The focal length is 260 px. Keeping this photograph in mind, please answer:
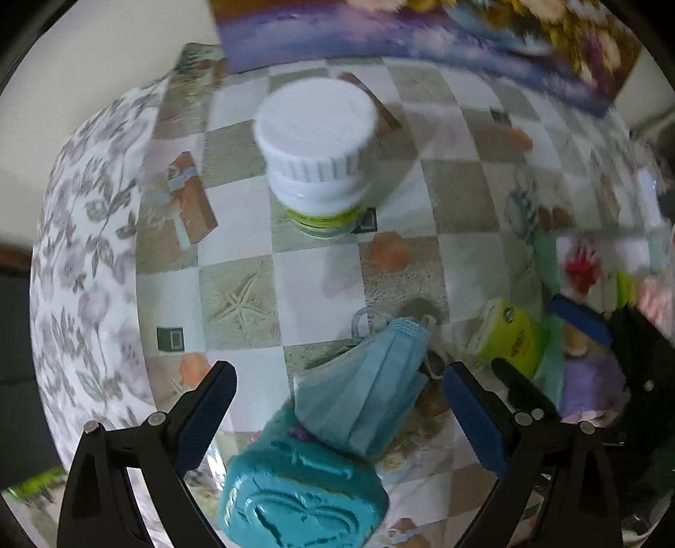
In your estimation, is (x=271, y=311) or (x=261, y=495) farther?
(x=271, y=311)

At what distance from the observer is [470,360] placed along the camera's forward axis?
0.177 meters

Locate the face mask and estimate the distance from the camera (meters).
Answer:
[365,382], 0.134 meters

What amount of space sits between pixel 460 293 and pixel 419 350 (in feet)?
0.204

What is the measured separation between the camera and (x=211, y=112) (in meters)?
0.208

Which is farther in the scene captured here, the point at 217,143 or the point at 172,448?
the point at 217,143

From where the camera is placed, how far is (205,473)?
0.525ft

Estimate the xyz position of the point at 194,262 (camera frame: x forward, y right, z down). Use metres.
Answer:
(0.187, -0.114, -0.011)

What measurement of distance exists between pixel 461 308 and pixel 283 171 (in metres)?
0.158

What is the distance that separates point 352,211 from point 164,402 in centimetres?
20.9

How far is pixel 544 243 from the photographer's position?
17.0 cm

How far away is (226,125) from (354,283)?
0.629 feet

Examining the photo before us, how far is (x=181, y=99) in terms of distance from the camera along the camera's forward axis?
0.661ft

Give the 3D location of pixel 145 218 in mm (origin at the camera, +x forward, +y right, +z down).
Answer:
(180, -167, -51)

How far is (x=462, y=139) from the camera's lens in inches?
7.91

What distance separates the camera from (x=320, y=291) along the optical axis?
0.185m

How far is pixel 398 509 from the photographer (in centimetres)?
15.8

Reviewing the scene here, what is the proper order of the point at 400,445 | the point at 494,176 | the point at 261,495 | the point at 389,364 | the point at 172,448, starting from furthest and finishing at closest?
the point at 494,176
the point at 400,445
the point at 389,364
the point at 261,495
the point at 172,448
